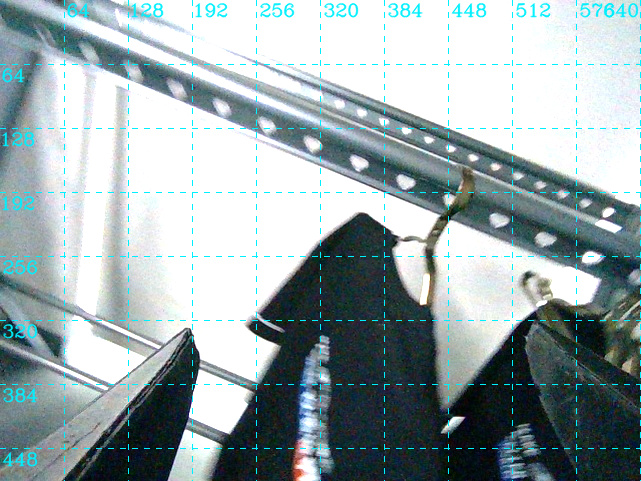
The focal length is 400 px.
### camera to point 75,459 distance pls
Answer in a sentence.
The distance from the camera to point 75,459 comes out to 2.4 in.

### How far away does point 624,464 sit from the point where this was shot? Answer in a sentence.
Relative to the camera, point 624,464 sits at a depth of 2.9 in.

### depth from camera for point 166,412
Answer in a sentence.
In camera coordinates, point 166,412 has a depth of 3.3 in.

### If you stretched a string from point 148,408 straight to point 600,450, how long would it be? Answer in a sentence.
Measured point to point, point 148,408 and point 600,450 are 3.5 in apart.

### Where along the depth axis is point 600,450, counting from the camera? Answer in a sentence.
The photo places point 600,450 at a depth of 3.1 in.

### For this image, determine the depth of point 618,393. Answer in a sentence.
Looking through the camera, point 618,393 is about 2.9 in away.

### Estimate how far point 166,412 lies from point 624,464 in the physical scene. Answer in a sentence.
As the crow flies, point 624,464 to point 166,412 is 3.5 in.

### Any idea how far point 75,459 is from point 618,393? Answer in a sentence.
The distance of point 75,459 from point 618,393 is about 3.7 in.

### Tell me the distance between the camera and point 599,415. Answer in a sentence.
Relative to the camera, point 599,415 sits at a depth of 3.1 in.

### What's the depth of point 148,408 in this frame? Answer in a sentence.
The camera is separated from point 148,408 by 3.0 in.

